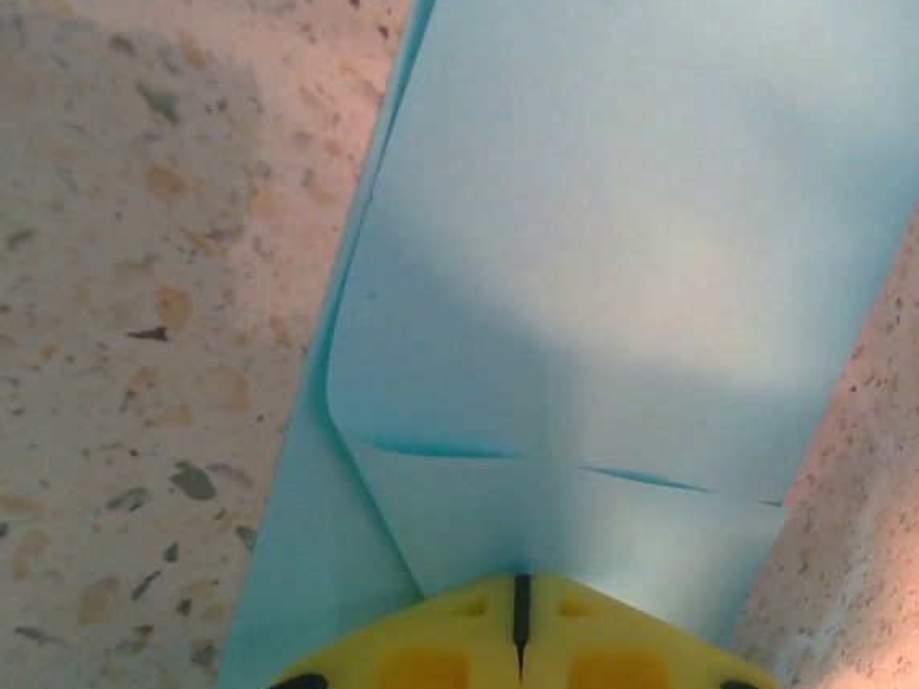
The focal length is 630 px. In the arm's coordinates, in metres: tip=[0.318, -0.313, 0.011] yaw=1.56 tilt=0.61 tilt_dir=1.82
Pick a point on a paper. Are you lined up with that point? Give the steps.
Paper: pixel (640, 209)
Going straight down, the gripper lands at: (515, 600)
Gap right in the image ≈ 0.019 m
Gap up in the image ≈ 0.057 m
Image right, in the arm's axes = (cos(yaw), sin(yaw)) = (cos(1.56), sin(1.56)) = (0.011, 1.000)
Image up, in the arm's axes = (-sin(yaw), cos(yaw)) = (-1.000, 0.011)
Move = gap right × image right + gap up × image up = 0.019 × (0.011, 1.000) + 0.057 × (-1.000, 0.011) = (-0.057, 0.020) m
Goal = tip + move = (0.318, -0.313) + (-0.057, 0.020) = (0.261, -0.293) m
Distance to move = √((-0.057)² + 0.020²) = 0.060 m
Lined up (within 0.02 m)? 0.060 ≥ 0.02, so no
